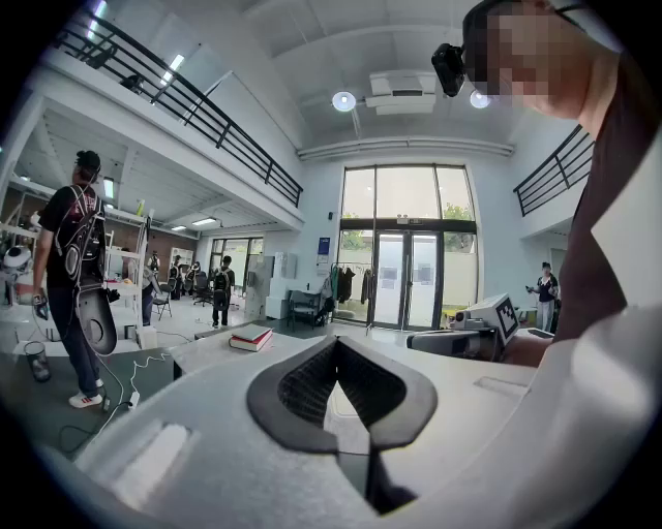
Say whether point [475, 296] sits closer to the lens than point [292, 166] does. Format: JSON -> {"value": true}
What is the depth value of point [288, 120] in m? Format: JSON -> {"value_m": 3.14}
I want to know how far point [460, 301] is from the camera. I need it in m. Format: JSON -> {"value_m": 2.85}
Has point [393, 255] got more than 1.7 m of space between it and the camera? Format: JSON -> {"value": true}
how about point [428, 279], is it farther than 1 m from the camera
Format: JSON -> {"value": true}
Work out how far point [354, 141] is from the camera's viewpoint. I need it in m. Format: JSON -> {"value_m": 3.51}
